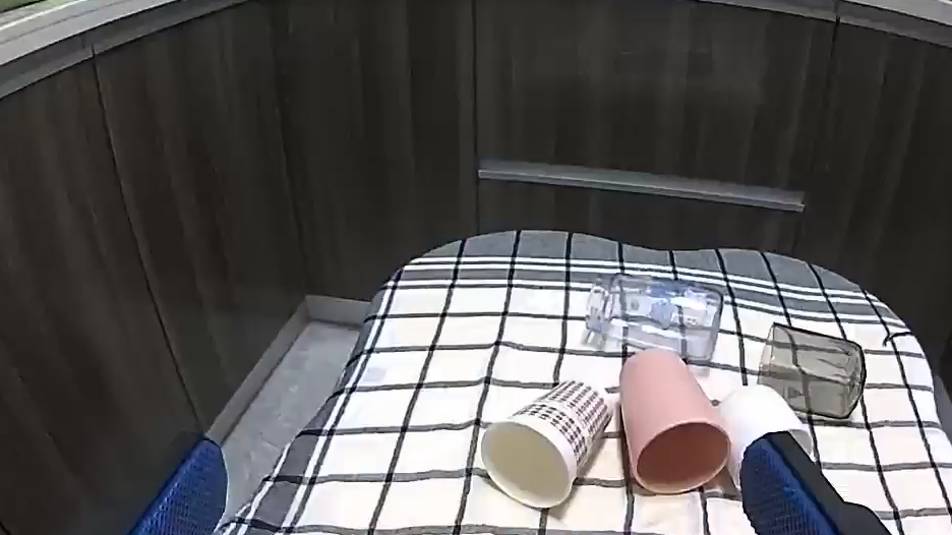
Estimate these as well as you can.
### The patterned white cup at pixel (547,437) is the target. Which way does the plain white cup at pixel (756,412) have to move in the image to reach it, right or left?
left

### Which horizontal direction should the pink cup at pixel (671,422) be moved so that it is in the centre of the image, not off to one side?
left

